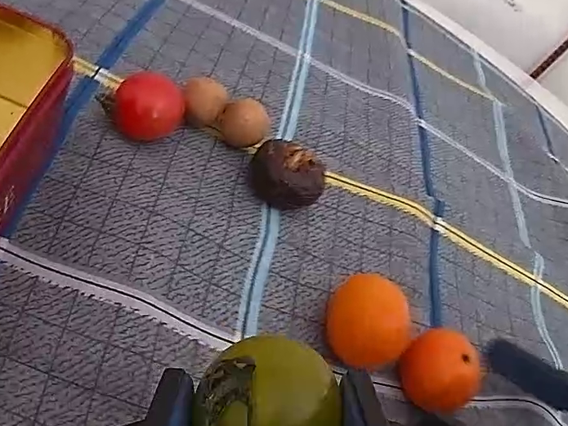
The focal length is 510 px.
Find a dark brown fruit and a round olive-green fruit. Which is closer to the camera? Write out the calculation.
Dark brown fruit: at (289, 175), depth ≈ 23.0 cm
Round olive-green fruit: at (267, 412), depth ≈ 10.5 cm
Depths: 10.5 < 23.0
Answer: round olive-green fruit
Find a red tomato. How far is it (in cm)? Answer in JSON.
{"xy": [149, 105], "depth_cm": 20.6}
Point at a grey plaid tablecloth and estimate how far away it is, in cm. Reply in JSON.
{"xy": [435, 69], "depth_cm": 43.3}
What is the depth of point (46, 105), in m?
0.154
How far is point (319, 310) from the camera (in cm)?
22.4
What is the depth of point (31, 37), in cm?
16.6
